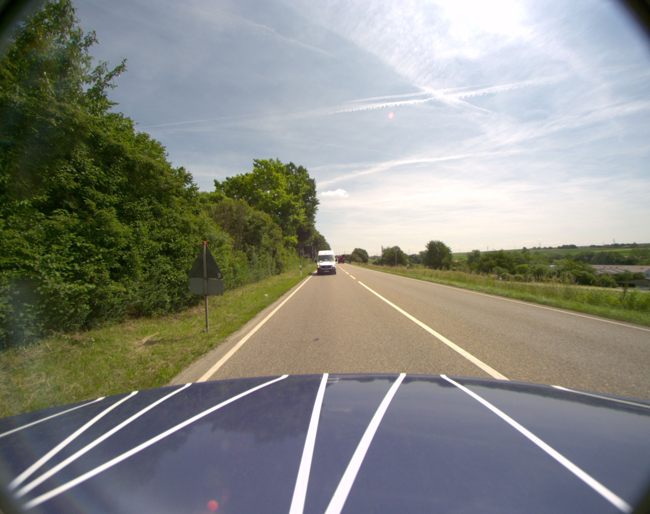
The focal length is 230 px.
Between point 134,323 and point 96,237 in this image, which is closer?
point 96,237

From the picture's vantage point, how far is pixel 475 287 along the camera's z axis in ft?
37.9

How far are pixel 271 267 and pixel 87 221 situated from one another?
51.6 ft

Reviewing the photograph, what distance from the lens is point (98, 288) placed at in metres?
5.64

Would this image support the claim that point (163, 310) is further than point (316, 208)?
No

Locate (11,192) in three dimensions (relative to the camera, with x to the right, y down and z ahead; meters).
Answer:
(-5.72, -1.22, 4.14)

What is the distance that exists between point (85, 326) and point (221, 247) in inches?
236

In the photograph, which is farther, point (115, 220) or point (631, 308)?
point (631, 308)

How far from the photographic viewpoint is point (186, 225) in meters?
8.31

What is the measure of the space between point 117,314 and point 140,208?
3043 millimetres

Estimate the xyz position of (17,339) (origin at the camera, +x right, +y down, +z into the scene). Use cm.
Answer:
(-515, 132, 380)

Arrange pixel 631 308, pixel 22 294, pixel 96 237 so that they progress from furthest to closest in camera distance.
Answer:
pixel 631 308, pixel 96 237, pixel 22 294

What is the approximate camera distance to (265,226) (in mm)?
17411

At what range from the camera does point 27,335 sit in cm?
399

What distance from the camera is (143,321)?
6885 mm

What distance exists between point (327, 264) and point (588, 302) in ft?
60.0

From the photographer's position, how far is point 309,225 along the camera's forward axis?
44855 millimetres

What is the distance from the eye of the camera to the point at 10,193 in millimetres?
3918

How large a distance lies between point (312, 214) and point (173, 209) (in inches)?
1508

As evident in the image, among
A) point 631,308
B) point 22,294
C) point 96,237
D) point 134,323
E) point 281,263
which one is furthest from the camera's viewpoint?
point 281,263

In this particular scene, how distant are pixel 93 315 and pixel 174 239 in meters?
3.38

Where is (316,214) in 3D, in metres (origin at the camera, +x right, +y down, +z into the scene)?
(-2.14, -9.68, 49.51)

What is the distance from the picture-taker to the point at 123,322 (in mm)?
5878
